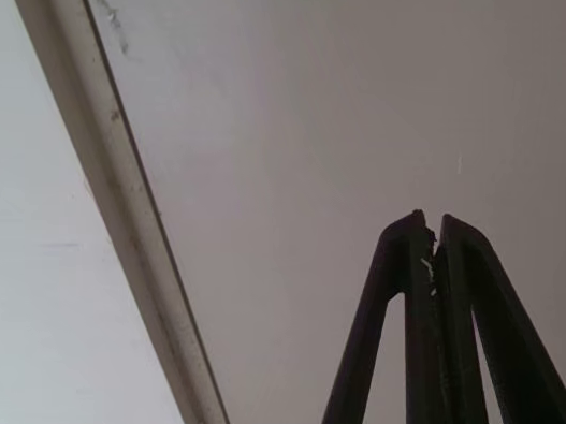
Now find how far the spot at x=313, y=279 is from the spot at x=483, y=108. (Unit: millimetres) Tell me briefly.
A string stretched from the spot at x=483, y=108 to the spot at x=313, y=279 would measure 224 mm.
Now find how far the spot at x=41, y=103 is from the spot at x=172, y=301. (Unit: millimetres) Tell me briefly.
A string stretched from the spot at x=172, y=301 to the spot at x=41, y=103 would measure 232 mm.
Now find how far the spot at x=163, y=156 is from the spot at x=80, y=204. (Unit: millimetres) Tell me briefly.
A string stretched from the spot at x=80, y=204 to the spot at x=163, y=156 would measure 77 mm.
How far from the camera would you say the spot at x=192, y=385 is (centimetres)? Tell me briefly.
The range from the camera to the spot at x=192, y=385 is 75.6 cm.
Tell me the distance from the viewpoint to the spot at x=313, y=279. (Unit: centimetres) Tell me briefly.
The depth of the spot at x=313, y=279 is 64.5 cm.
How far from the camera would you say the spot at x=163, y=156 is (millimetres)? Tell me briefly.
Looking through the camera, the spot at x=163, y=156 is about 587 mm away.
